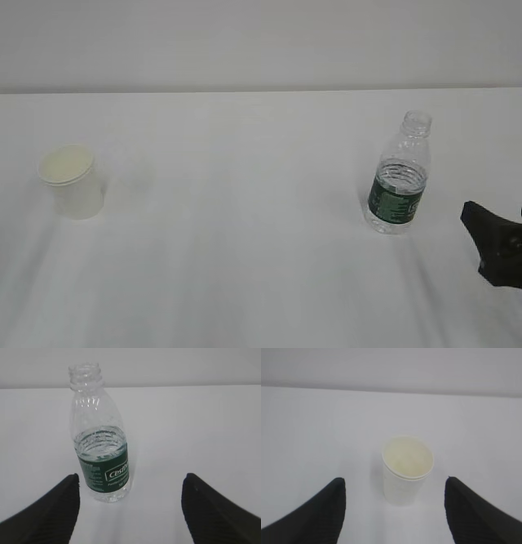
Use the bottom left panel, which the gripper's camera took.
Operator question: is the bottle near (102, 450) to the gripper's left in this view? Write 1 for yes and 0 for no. 1
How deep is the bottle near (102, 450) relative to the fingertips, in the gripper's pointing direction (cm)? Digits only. 9.0
